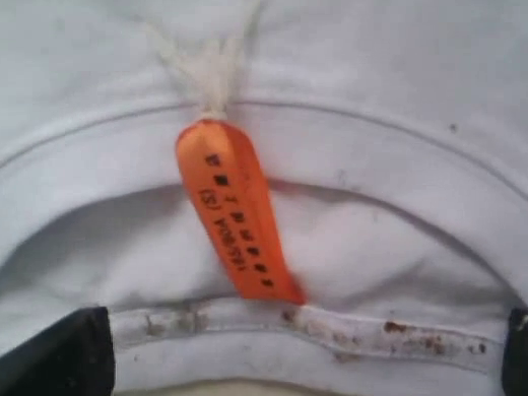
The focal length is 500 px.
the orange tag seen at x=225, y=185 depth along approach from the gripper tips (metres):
0.006
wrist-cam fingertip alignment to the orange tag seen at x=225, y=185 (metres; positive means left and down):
[0.020, -0.038]
